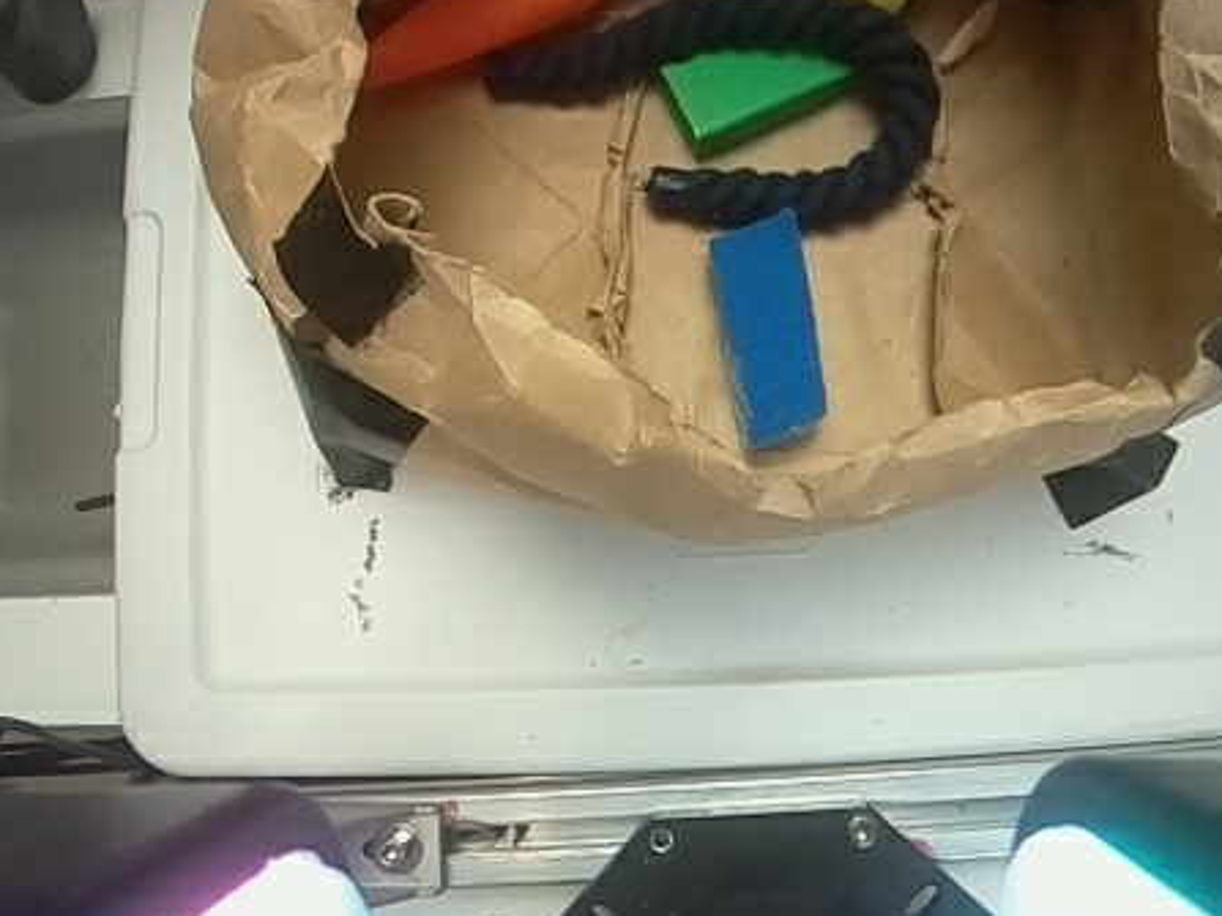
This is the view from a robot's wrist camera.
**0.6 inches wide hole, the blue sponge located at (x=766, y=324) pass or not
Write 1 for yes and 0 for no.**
0

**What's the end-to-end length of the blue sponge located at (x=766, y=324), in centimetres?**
That's around 7.0 centimetres.

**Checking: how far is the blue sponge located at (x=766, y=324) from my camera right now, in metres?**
Estimated at 0.278 metres.

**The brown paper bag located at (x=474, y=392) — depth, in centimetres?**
Roughly 18.0 centimetres from the viewpoint.

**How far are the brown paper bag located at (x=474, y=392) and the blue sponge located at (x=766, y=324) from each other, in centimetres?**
That's roughly 12.6 centimetres.

